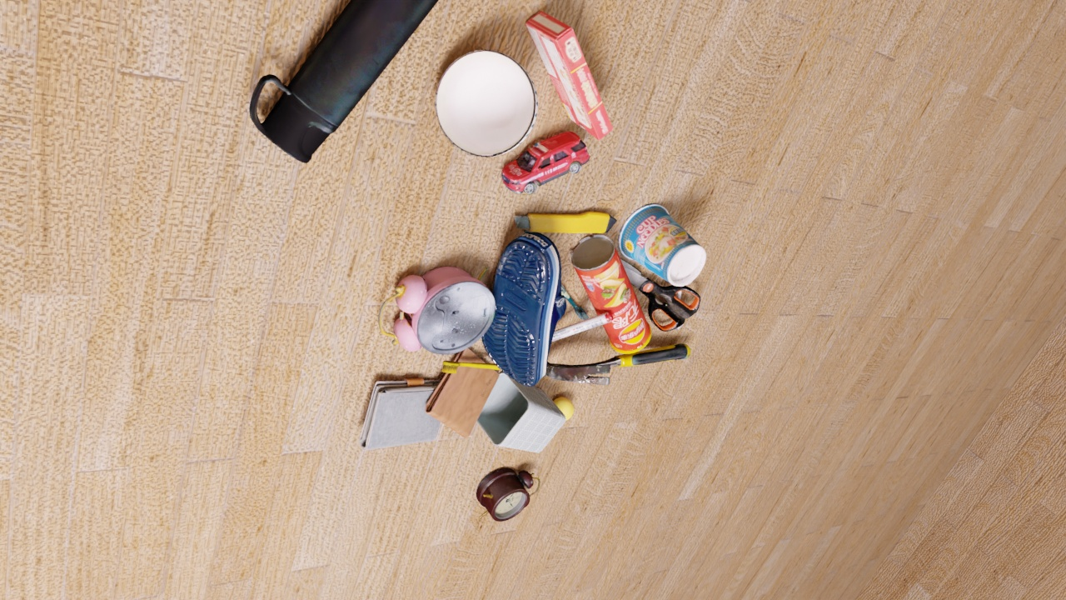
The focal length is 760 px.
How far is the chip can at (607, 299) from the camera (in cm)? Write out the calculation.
Edges: (585, 236), (637, 350)
Actual size across the line of sight ~ 19.4 cm
Size in the image = sqrt((637 - 585)**2 + (350 - 236)**2) = 125 px
Distance from the camera = focal length * actual size / size in the image = 760 * 19.4 / 125 = 118.0 cm
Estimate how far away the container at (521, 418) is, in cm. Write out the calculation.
Edges: (486, 401), (554, 435)
Actual size across the line of sight ~ 12.2 cm
Size in the image = sqrt((554 - 486)**2 + (435 - 401)**2) = 76 px
Distance from the camera = focal length * actual size / size in the image = 760 * 12.2 / 76 = 122.0 cm
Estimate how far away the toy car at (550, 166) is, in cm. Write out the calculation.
Edges: (502, 181), (585, 143)
Actual size across the line of sight ~ 11.8 cm
Size in the image = sqrt((585 - 502)**2 + (181 - 143)**2) = 91 px
Distance from the camera = focal length * actual size / size in the image = 760 * 11.8 / 91 = 98.5 cm
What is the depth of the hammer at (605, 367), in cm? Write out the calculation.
Edges: (547, 376), (690, 354)
Actual size across the line of sight ~ 24.0 cm
Size in the image = sqrt((690 - 547)**2 + (376 - 354)**2) = 145 px
Distance from the camera = focal length * actual size / size in the image = 760 * 24.0 / 145 = 125.8 cm
